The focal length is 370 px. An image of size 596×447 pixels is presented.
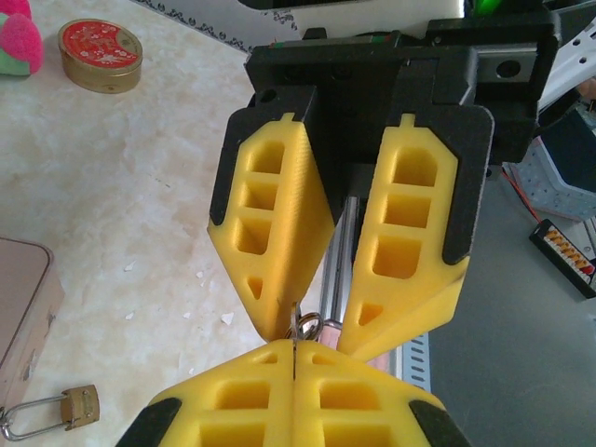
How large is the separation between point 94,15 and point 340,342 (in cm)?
65.3

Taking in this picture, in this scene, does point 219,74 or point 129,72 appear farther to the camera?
point 219,74

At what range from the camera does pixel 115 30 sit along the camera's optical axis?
49.2cm

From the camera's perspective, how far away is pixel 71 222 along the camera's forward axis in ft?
1.255

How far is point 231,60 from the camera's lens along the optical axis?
0.610 meters

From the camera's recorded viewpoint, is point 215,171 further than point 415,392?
Yes

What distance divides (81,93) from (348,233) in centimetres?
39.7

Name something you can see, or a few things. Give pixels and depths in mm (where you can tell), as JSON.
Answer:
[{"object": "key", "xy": [296, 324]}, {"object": "small brass padlock", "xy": [76, 407], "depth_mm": 287}, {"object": "wire ring", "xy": [315, 327]}]

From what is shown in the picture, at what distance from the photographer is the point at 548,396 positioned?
501 millimetres

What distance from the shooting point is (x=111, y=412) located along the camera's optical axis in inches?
12.35

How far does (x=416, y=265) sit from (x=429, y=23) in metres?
0.078

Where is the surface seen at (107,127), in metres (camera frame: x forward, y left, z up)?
(0.457, 0.232, 0.125)

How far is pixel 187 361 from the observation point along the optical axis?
0.356 metres

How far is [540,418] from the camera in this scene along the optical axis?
478mm

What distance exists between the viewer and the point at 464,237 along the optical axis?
85 millimetres

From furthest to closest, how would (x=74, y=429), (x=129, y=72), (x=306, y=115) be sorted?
1. (x=129, y=72)
2. (x=74, y=429)
3. (x=306, y=115)

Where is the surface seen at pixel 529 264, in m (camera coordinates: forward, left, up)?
(0.631, -0.413, -0.067)

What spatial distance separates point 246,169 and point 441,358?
45.2cm
